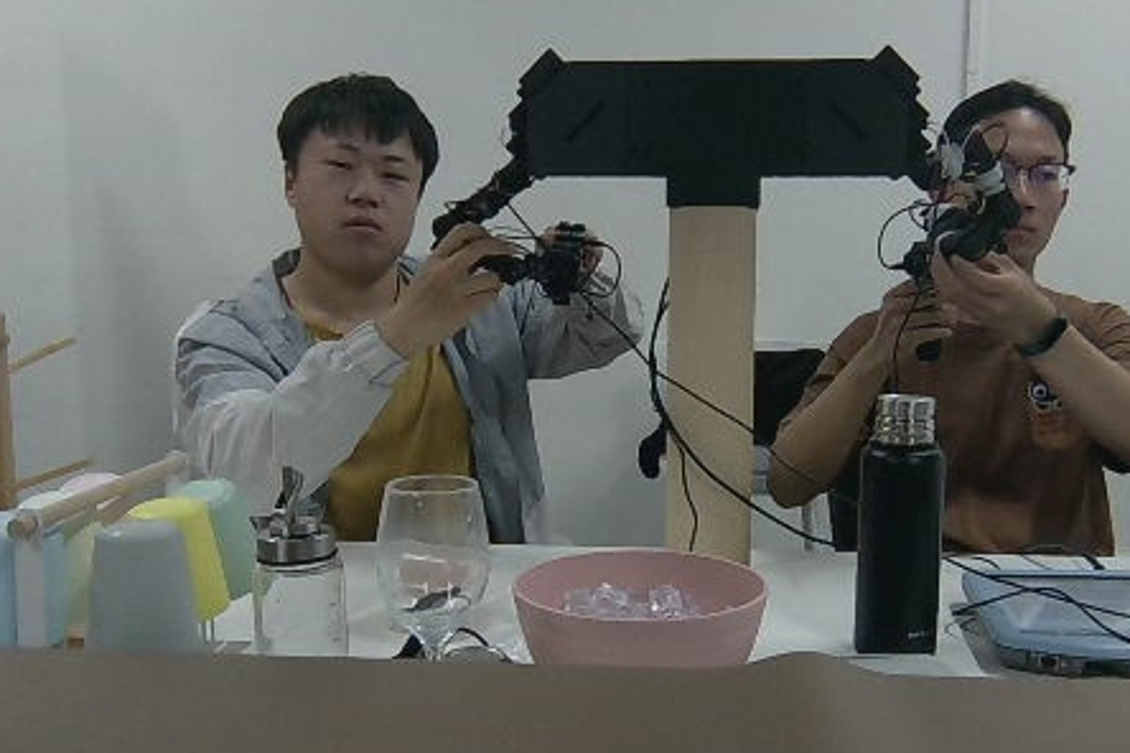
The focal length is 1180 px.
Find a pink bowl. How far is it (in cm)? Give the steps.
Location: (706, 629)
Opposite edges: (517, 607), (762, 607)
Size in the image = 762 − 517 = 245 px
True size ≈ 17.6 cm
Distance = focal length × true size ÷ size in the image = 1180 × 17.6 ÷ 245 = 84.8 cm
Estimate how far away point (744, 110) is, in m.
1.226
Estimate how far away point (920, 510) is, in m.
0.982
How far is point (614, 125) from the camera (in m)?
1.245
